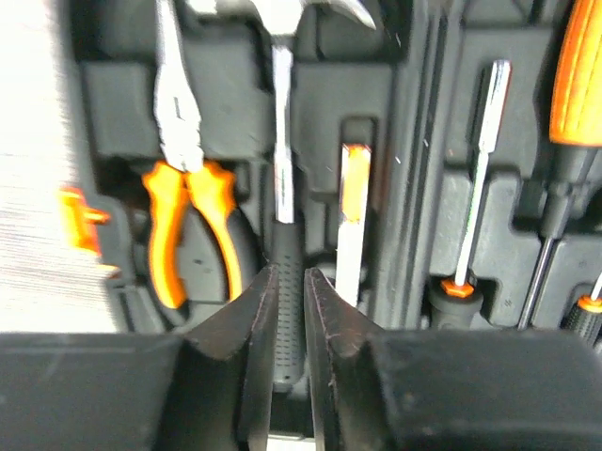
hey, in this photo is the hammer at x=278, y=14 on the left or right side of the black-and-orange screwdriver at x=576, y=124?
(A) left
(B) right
(A)
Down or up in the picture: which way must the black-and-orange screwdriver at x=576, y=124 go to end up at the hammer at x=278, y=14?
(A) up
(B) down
(A)
